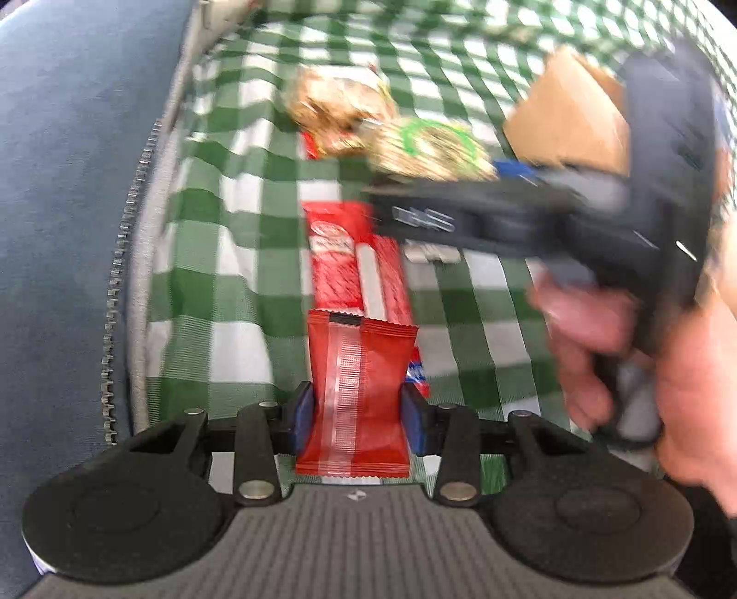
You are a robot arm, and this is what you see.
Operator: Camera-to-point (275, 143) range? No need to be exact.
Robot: Estimated at 239 mm.
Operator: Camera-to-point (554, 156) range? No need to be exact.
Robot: Estimated at 260 mm.
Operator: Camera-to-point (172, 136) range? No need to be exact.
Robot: Estimated at 211 mm.
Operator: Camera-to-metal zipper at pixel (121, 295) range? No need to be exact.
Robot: Estimated at 154 mm.
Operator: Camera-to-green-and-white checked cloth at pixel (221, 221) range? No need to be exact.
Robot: Estimated at 189 mm.
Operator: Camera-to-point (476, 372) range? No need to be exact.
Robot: Estimated at 210 mm.
